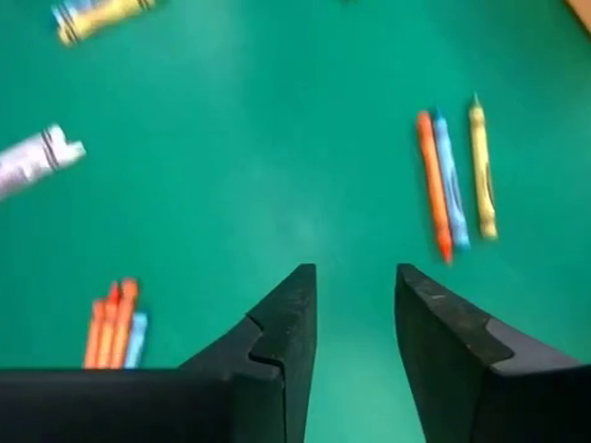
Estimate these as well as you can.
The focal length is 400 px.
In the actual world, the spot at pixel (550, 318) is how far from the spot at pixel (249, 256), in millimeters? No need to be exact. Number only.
189
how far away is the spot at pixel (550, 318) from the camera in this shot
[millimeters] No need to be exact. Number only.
224
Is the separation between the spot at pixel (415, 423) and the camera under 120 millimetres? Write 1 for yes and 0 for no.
0
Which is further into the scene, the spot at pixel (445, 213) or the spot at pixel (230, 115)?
spot at pixel (230, 115)
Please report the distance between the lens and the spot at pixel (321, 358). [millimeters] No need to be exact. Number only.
251
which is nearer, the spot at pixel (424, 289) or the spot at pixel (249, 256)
spot at pixel (424, 289)
